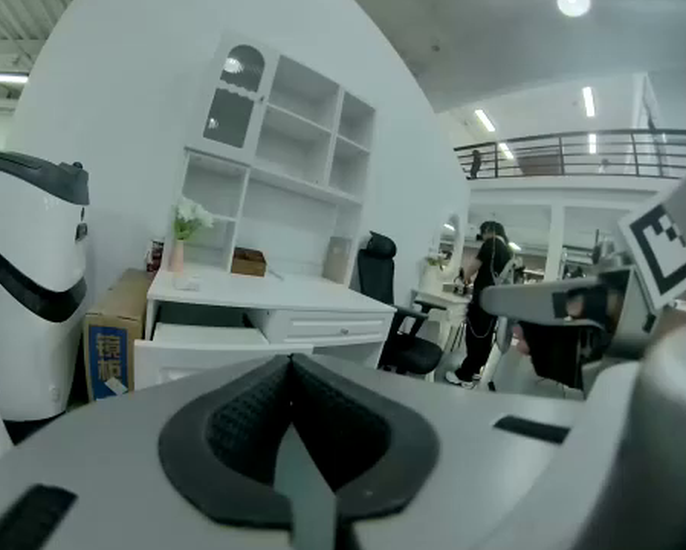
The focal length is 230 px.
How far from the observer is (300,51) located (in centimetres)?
104.2

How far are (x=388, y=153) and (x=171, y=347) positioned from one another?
6.046ft

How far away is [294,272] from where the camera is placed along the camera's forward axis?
1375 millimetres

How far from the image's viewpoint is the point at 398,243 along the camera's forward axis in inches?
75.42

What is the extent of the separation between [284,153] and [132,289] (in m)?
1.03

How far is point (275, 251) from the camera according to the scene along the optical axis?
127.2 centimetres

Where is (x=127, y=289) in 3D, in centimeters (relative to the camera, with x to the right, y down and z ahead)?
(-73.0, 7.1, 58.1)

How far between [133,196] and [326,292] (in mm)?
1028

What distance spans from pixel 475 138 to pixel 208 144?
5.71 meters

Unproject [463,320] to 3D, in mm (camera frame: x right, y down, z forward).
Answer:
(1070, 405, 2007)

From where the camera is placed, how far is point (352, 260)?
1.35 metres

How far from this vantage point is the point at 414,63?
359.4cm

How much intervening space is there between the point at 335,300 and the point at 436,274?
1.49 meters

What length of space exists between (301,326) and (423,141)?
2.05 metres

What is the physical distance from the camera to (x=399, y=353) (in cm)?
131.8

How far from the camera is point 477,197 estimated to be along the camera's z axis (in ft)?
14.90

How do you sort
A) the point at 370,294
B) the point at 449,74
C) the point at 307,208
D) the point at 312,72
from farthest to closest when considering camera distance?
the point at 449,74
the point at 370,294
the point at 307,208
the point at 312,72

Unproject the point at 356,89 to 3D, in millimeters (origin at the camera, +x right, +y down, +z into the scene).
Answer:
(158, -1316, 1371)

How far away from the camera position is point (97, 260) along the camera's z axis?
69.4 centimetres

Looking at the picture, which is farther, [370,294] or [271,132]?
[370,294]

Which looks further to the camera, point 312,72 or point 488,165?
point 488,165

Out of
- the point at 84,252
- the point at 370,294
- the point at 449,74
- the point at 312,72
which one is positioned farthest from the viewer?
the point at 449,74
